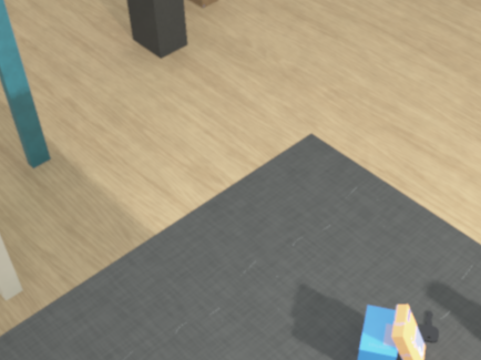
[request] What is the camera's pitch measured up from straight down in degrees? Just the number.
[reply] 46
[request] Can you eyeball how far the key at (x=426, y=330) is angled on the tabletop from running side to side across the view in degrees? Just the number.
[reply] 77
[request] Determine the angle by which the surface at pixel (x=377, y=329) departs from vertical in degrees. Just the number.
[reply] 90
